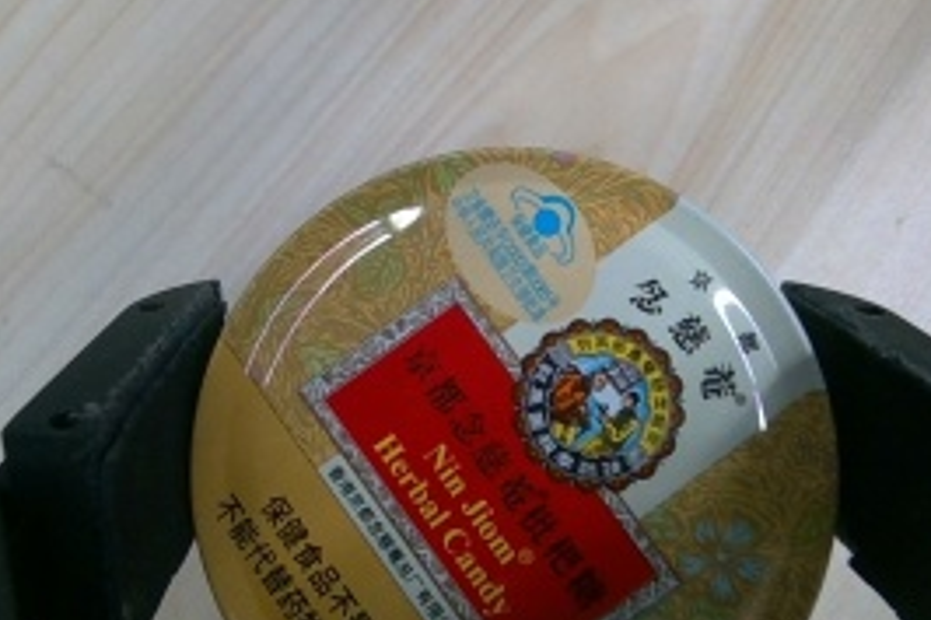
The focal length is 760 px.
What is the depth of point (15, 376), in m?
0.164
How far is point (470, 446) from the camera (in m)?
0.074
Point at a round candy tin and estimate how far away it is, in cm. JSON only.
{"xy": [516, 460], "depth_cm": 7.4}
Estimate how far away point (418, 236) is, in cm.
7.6
